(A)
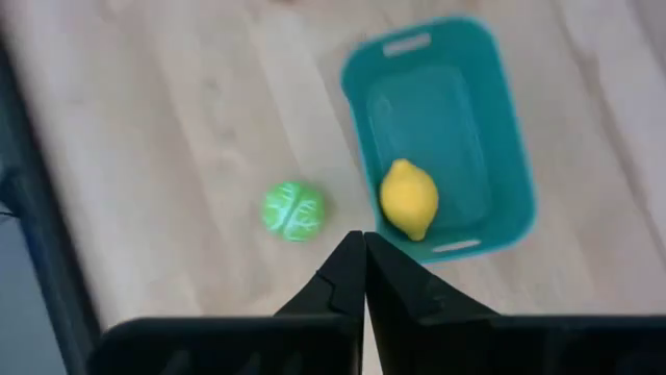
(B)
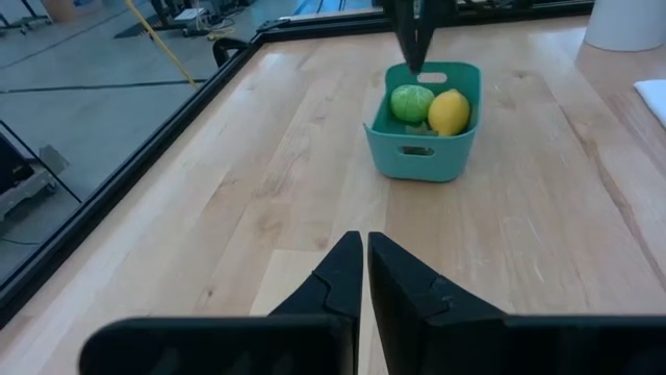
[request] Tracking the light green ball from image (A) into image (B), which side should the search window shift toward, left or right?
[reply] right
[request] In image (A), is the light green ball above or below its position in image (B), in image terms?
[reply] below
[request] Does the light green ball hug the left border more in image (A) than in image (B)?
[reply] yes
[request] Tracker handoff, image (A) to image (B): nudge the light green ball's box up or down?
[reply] up
